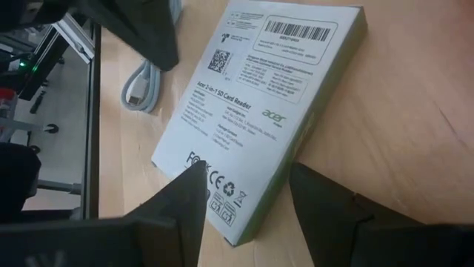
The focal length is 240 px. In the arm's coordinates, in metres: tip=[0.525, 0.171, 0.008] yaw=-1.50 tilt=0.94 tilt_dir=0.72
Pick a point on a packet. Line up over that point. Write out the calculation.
Packet: pixel (244, 222)
Spot straight below the gripper: (259, 174)
Offset right in the image ≈ -0.009 m
Offset up in the image ≈ -0.019 m
Image right, in the arm's axes = (cos(yaw), sin(yaw)) = (cos(-1.50), sin(-1.50)) = (0.071, -0.997)
Image up, in the arm's axes = (-sin(yaw), cos(yaw)) = (0.997, 0.071)
Move = offset right · image right + offset up · image up = -0.009 · (0.071, -0.997) + (-0.019) · (0.997, 0.071) = (-0.020, 0.008) m
Target = tip + move = (0.525, 0.171) + (-0.020, 0.008) = (0.505, 0.179) m
Distance to move = √((-0.020)² + 0.008²) = 0.022 m
Already lined up (within 0.02 m)? 0.022 ≥ 0.02, so no
